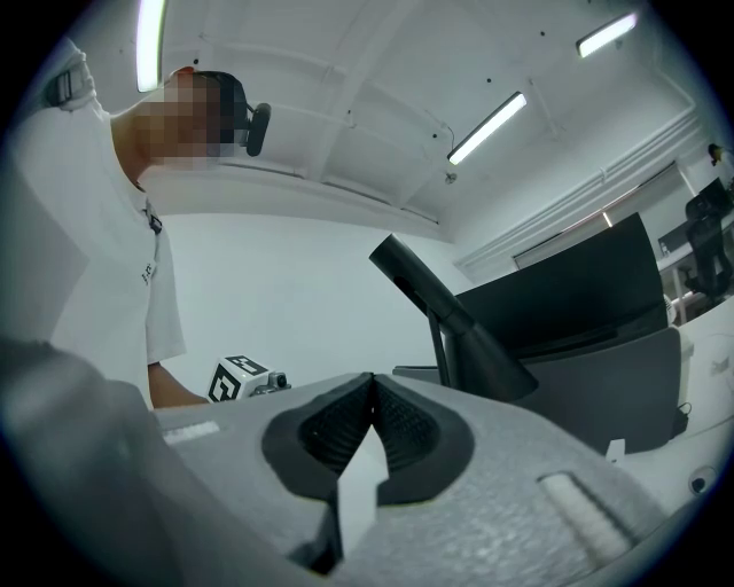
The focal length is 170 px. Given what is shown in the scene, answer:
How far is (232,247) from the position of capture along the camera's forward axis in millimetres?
1308

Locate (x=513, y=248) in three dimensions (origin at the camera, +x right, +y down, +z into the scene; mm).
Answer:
(2804, -831, 2737)

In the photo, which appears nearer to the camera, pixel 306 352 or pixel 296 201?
pixel 306 352

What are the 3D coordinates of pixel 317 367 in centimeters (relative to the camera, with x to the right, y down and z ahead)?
(-40.6, 60.5, 127.5)

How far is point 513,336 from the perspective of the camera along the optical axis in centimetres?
45.2

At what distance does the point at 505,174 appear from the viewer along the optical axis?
2394 mm

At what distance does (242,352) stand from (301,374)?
470 mm

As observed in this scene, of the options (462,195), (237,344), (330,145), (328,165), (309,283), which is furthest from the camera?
(462,195)

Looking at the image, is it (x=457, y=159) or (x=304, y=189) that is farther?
(x=304, y=189)

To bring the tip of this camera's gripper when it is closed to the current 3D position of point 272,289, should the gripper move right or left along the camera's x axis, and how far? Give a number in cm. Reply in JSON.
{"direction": "left", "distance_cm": 80.6}

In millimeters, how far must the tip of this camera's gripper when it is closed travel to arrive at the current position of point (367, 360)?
1502

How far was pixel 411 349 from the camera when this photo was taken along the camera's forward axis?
1.780 meters

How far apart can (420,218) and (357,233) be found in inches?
78.77

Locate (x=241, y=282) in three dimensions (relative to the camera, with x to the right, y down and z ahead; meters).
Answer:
(-1.056, -0.070, 1.253)

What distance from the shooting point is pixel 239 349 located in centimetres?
107.7

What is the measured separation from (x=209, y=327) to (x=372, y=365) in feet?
4.548

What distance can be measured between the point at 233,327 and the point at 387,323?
1.388m

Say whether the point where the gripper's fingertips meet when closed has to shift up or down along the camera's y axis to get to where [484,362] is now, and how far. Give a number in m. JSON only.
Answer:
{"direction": "down", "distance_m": 0.028}

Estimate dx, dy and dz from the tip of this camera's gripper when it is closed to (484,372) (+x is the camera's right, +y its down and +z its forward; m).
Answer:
(0.137, 0.038, 0.057)

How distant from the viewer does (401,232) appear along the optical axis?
283.9 cm

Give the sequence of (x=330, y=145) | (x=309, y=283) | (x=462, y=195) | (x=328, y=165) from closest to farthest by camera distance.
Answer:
(x=309, y=283)
(x=330, y=145)
(x=328, y=165)
(x=462, y=195)

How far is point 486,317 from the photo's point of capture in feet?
1.688

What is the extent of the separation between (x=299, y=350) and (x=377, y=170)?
279.1 cm

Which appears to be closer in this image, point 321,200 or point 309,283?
point 309,283

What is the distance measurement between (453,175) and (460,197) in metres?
1.325

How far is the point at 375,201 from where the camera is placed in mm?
2848

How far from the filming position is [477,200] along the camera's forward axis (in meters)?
2.965
